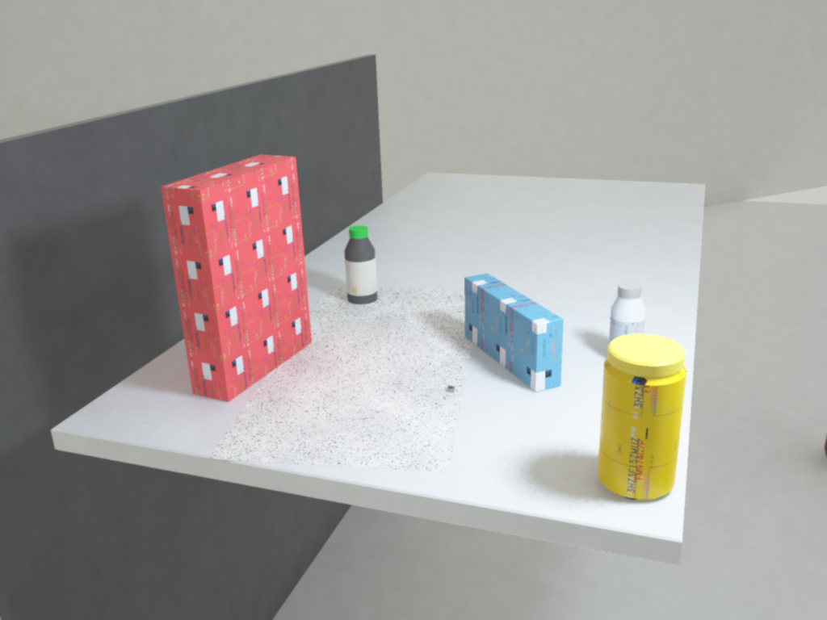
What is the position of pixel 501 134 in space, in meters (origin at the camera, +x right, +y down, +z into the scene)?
(0.471, -0.935, 4.286)

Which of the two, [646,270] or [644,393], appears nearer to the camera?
[644,393]

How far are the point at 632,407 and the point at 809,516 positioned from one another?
1.718 metres

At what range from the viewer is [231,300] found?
978 millimetres

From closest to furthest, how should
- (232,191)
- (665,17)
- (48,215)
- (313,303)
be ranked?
(232,191) → (48,215) → (313,303) → (665,17)

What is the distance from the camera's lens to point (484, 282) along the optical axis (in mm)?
1105

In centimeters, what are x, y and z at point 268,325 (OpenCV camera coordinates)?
(-19.0, 2.1, 105.7)

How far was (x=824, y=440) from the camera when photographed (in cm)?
250.5

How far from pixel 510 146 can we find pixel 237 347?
3.537 metres

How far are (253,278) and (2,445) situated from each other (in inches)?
16.18

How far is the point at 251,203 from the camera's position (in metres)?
0.989

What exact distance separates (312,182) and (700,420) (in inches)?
61.52

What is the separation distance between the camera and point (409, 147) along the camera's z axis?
4088 mm

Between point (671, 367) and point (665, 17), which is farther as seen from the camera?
point (665, 17)

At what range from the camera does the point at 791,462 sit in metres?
2.396

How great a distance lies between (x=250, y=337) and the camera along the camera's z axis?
1024mm

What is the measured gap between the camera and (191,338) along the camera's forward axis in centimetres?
99.0
